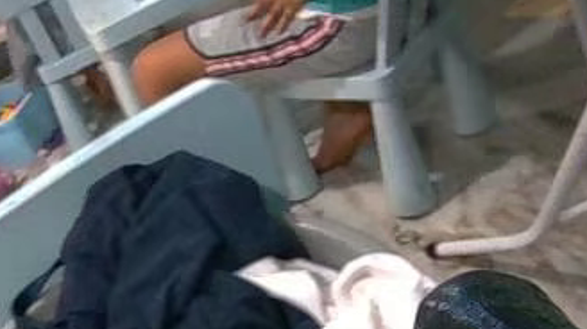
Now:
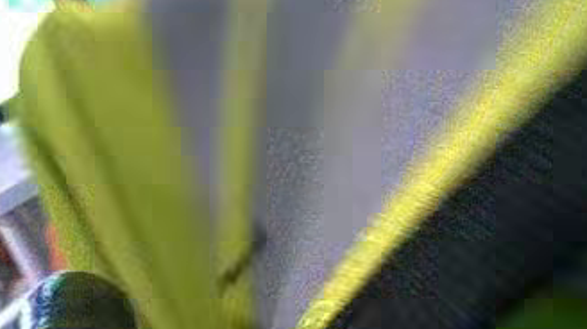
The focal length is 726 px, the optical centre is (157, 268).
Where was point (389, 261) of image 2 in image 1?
out of view
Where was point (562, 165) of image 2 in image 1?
out of view
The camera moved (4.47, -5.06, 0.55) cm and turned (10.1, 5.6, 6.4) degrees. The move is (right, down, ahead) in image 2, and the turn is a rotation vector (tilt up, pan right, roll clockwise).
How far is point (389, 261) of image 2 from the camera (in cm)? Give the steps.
Same point in image 1: out of view, so can't triangulate
Estimated depth ≈ 6.7 cm
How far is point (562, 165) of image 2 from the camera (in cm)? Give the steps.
Same point in image 1: out of view, so can't triangulate
Estimated depth ≈ 6.0 cm
